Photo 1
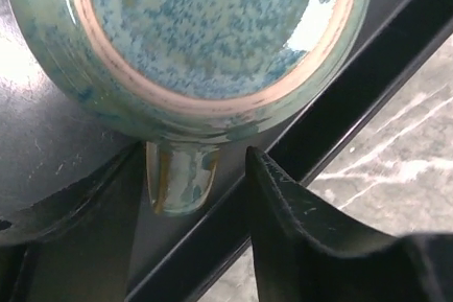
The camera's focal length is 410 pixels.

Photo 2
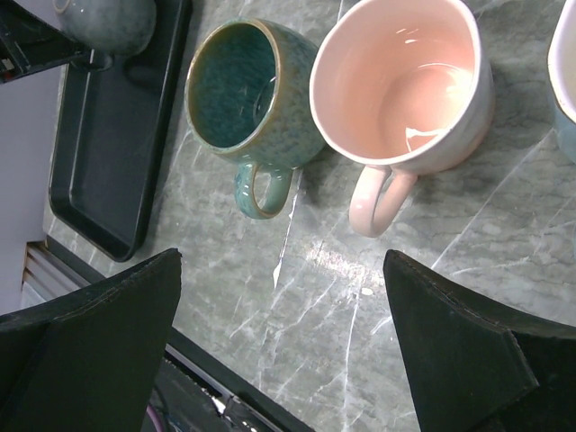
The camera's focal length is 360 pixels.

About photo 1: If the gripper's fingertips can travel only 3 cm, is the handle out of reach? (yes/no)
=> No
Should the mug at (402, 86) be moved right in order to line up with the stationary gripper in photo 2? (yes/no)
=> No
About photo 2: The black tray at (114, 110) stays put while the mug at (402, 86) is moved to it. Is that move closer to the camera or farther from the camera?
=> Farther
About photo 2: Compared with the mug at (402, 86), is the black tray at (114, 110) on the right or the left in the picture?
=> Left
